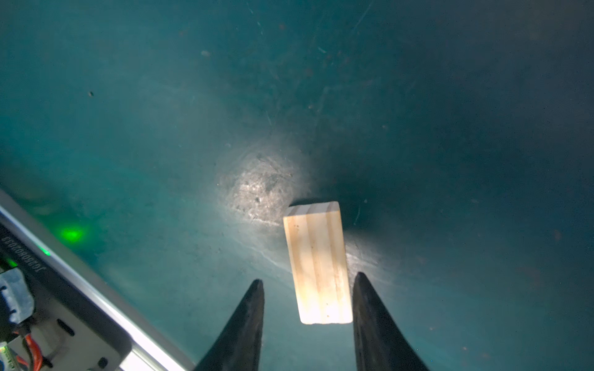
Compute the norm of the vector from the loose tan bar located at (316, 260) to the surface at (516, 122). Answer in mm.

approx 114 mm

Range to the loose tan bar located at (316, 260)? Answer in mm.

108 mm or so.

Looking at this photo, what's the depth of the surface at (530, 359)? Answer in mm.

That's 117 mm.

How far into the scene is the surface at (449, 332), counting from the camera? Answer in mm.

Looks like 121 mm.

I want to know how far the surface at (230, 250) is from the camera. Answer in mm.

The surface at (230, 250) sits about 130 mm away.

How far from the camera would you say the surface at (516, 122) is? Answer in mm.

The camera is 98 mm from the surface at (516, 122).

